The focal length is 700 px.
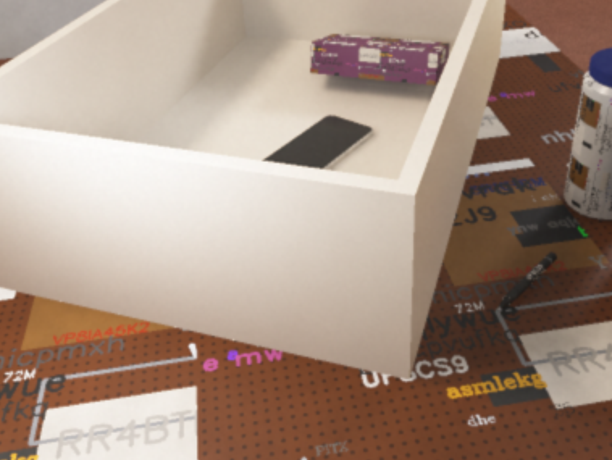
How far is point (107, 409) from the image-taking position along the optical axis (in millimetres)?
536

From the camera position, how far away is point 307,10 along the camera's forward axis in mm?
1017

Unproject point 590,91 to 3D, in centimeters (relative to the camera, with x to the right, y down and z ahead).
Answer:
(24.9, -12.2, 60.7)

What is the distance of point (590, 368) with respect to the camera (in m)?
0.536

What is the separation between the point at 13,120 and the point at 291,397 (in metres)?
0.355

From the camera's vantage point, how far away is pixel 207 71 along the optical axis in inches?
38.45

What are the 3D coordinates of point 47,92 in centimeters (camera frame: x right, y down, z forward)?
(-25.0, -13.3, 67.2)

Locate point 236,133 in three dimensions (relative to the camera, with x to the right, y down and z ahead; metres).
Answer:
(-0.084, -0.117, 0.840)

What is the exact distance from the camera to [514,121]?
2.715ft

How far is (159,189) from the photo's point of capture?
505 millimetres

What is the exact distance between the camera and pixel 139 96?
82.5 cm

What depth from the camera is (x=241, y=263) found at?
1.718 feet

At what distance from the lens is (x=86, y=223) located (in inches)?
21.85
